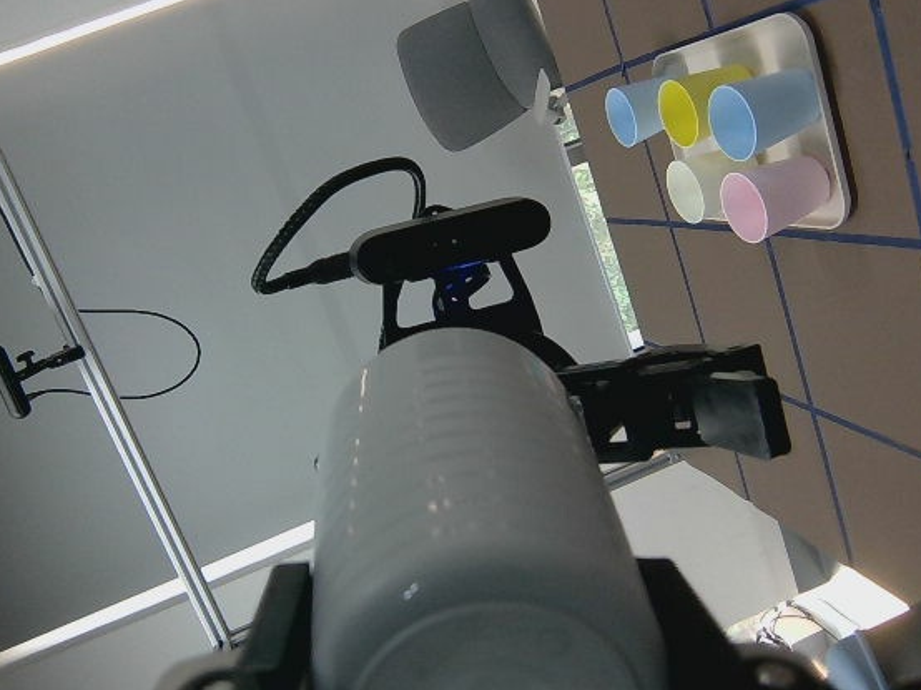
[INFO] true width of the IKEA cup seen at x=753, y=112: 64 millimetres
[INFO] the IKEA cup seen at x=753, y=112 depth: 719 millimetres
